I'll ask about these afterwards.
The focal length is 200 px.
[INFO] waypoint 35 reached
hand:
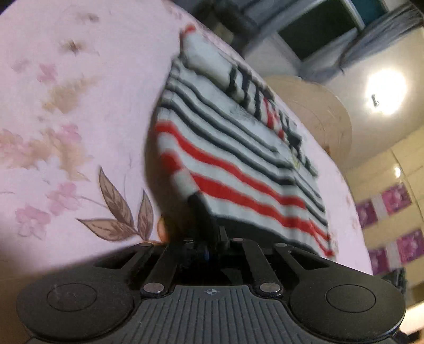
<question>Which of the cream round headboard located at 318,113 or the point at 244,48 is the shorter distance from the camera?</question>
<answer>the point at 244,48</answer>
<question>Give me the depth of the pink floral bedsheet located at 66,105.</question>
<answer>9.2 cm</answer>
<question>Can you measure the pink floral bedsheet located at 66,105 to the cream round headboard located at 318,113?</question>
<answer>228.9 cm</answer>
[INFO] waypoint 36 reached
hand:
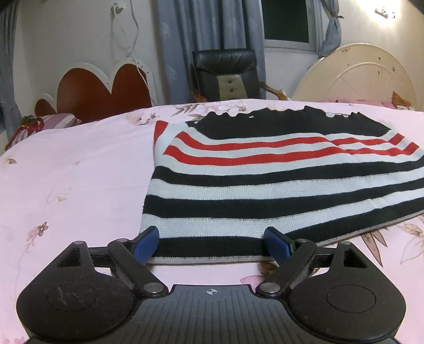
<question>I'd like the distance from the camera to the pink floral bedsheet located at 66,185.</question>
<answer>21.6 cm</answer>
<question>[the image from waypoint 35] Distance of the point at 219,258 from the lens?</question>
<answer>9.6 cm</answer>
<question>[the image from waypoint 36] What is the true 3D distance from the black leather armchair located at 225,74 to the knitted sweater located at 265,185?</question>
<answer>122.3 cm</answer>
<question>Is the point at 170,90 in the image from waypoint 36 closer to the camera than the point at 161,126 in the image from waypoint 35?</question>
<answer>no</answer>
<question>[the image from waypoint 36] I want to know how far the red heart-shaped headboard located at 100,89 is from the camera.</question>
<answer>128.9 cm</answer>
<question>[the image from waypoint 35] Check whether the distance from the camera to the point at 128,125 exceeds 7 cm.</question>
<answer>yes</answer>
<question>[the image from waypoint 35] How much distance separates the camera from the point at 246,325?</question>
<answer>4.5 cm</answer>
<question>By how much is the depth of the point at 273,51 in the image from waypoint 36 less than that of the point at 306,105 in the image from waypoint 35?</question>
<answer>50.7 cm</answer>
